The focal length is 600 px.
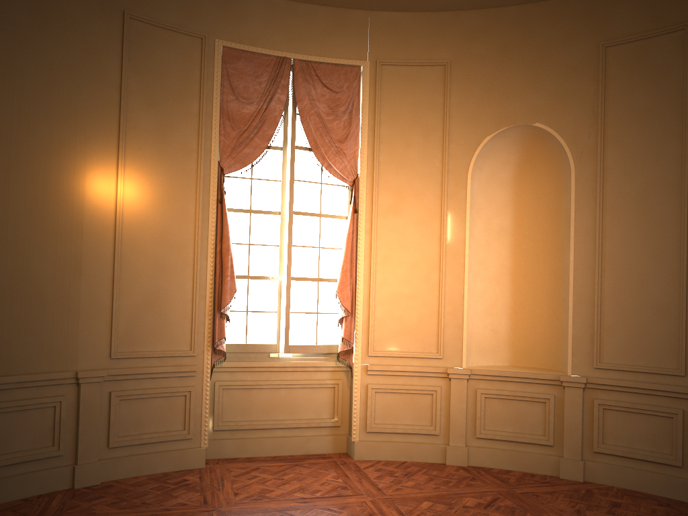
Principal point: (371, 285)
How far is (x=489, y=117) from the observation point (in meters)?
5.56

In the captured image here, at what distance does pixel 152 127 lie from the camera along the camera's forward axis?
4.98 metres

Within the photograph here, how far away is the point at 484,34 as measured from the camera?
5589mm

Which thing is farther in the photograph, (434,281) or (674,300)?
(434,281)

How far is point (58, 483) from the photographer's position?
4.46 meters

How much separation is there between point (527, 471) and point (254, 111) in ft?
13.3

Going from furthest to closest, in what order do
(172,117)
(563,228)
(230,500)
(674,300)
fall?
(563,228)
(172,117)
(674,300)
(230,500)

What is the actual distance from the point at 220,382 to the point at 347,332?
125 cm

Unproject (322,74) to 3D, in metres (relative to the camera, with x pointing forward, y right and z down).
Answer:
(5.61, -0.46, -1.98)

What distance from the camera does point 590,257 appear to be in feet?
16.9

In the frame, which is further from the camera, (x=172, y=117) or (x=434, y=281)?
(x=434, y=281)

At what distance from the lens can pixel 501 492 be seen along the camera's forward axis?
4719 mm

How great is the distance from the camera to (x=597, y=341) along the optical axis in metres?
5.09

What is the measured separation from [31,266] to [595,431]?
4.65 m

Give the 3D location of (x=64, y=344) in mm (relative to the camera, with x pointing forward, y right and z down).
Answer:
(4522, -2327, 446)

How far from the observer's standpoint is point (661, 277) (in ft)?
15.8

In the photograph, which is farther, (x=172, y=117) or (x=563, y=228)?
(x=563, y=228)

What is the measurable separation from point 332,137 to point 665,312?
3.29m

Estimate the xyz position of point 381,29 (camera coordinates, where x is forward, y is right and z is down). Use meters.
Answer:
(5.69, 0.10, -2.45)

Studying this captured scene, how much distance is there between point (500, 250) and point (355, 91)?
2083mm

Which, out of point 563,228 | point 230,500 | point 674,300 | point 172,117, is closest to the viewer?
point 230,500

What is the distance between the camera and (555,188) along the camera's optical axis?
18.6ft

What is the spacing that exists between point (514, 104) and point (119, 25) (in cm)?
345
